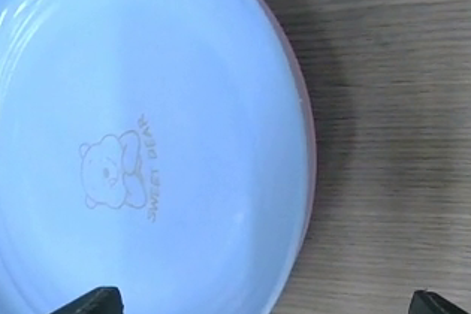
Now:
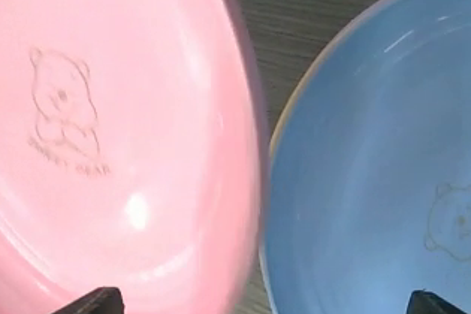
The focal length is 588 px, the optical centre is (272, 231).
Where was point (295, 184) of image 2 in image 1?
out of view
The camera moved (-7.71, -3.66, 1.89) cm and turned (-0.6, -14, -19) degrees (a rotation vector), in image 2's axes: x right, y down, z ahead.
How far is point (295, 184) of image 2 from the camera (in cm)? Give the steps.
Same point in image 1: out of view, so can't triangulate
Depth by eye ≈ 28.9 cm
